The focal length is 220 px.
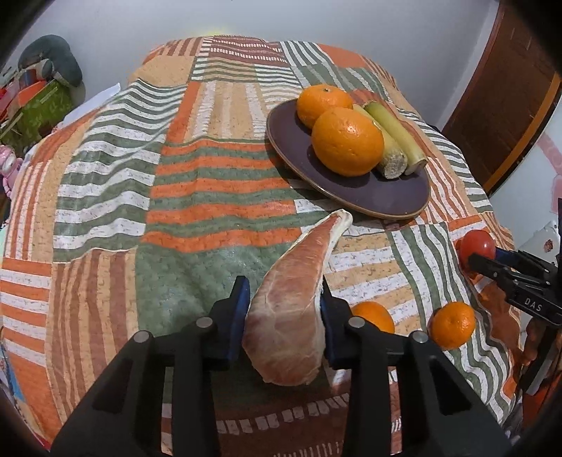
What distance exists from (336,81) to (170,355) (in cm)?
46.1

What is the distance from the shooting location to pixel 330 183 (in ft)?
0.60

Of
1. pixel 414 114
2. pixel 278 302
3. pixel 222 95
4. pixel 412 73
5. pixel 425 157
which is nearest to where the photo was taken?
pixel 278 302

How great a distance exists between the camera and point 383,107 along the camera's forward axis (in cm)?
23.3

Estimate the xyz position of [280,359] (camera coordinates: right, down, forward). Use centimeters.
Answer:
(0.0, 5.5, 7.8)

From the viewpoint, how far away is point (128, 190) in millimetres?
140

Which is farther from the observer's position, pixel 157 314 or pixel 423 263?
pixel 423 263

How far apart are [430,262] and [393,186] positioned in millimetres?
88

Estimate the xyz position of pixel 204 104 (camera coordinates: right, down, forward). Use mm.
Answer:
(-96, -151, 225)

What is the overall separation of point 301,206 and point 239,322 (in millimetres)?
108

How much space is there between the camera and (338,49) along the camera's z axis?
0.44 metres

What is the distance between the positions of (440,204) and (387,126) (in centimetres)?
11.8

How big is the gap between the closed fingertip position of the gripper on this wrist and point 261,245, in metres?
0.03

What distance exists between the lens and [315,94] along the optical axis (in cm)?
19.7

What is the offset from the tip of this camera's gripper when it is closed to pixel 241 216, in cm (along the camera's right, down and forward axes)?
(-3.0, -4.2, 2.6)

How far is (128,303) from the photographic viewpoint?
9.8 cm

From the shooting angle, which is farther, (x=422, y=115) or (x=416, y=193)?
(x=422, y=115)

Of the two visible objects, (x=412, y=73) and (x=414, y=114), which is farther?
(x=412, y=73)

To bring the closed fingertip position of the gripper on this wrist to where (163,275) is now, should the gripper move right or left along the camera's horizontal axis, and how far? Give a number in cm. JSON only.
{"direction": "left", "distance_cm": 7.0}

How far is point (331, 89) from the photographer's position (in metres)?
0.20

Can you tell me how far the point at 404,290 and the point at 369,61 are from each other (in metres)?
0.61

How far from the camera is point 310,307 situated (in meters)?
0.09

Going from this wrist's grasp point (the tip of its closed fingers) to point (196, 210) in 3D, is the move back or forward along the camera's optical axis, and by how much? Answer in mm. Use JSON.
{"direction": "forward", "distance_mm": 23}

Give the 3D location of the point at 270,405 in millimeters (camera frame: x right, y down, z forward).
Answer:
(-6, 89, 80)

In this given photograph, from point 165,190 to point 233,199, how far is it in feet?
0.19

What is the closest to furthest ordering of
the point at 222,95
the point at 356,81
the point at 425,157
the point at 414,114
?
the point at 425,157
the point at 222,95
the point at 356,81
the point at 414,114

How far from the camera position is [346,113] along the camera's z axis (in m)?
0.16
